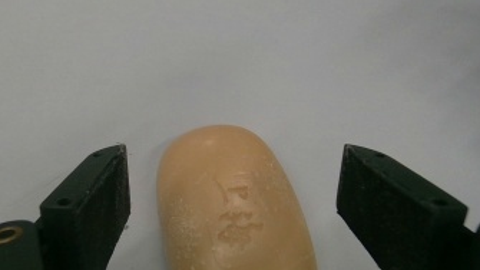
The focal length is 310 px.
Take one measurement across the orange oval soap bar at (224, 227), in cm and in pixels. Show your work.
Actual size ≈ 5.6 cm
Edge pixels: (163, 239), (301, 214)
Apparent size = √((301 − 163)² + (239 − 214)²) = 140 px
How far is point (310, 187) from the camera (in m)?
0.152
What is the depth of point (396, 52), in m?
0.203
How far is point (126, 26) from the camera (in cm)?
21.3
